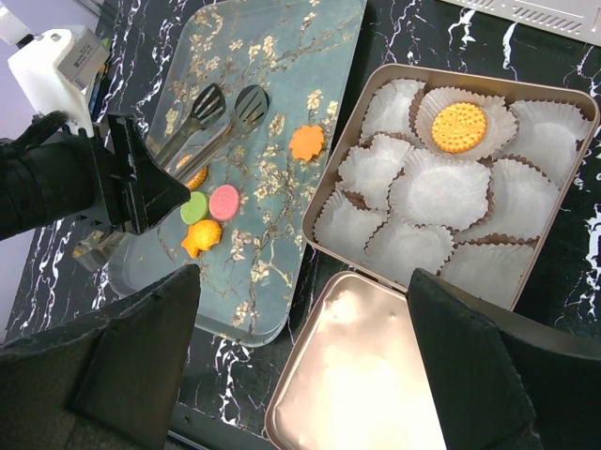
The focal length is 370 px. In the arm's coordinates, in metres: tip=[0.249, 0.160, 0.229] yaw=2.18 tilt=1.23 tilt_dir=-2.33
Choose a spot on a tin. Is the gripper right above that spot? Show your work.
Tin: at (324, 192)
Where the gripper would land: (419, 314)
Gap right in the image ≈ -0.070 m
Gap up in the image ≈ 0.116 m
Image right, in the arm's axes = (cos(yaw), sin(yaw)) = (cos(2.18), sin(2.18)) = (-0.572, 0.820)
Image up, in the arm's axes = (-sin(yaw), cos(yaw)) = (-0.820, -0.572)
Move = gap right * image right + gap up * image up = -0.070 * (-0.572, 0.820) + 0.116 * (-0.820, -0.572) = (-0.055, -0.124) m
New position = tip + move = (0.249, 0.160) + (-0.055, -0.124) = (0.194, 0.036) m
Distance to move = sqrt((-0.055)^2 + (-0.124)^2) = 0.136 m
Lined up (within 0.02 m)? 0.136 >= 0.02, so no
